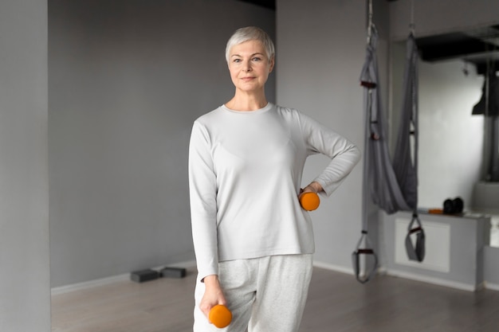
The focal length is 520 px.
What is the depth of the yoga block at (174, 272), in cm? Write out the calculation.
Edge pixels: (160, 271), (186, 273)
Real span ≈ 21.9 cm
Span in the image = √((186 - 160)² + (273 - 271)²) = 26 px
Depth = focal length × real span / span in the image = 520 × 21.9 / 26 = 438.0 cm
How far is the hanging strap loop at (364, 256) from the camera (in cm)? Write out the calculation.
Edge pixels: (361, 230), (368, 280)
Real span ≈ 33.5 cm
Span in the image = √((368 - 361)² + (280 - 230)²) = 50 px
Depth = focal length × real span / span in the image = 520 × 33.5 / 50 = 348.4 cm
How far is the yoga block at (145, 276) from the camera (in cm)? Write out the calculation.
Edge pixels: (130, 278), (160, 272)
Real span ≈ 24.6 cm
Span in the image = √((160 - 130)² + (278 - 272)²) = 31 px
Depth = focal length × real span / span in the image = 520 × 24.6 / 31 = 412.6 cm
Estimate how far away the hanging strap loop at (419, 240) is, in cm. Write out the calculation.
Edge pixels: (415, 211), (414, 261)
Real span ≈ 35.4 cm
Span in the image = √((415 - 414)² + (261 - 211)²) = 50 px
Depth = focal length × real span / span in the image = 520 × 35.4 / 50 = 368.2 cm
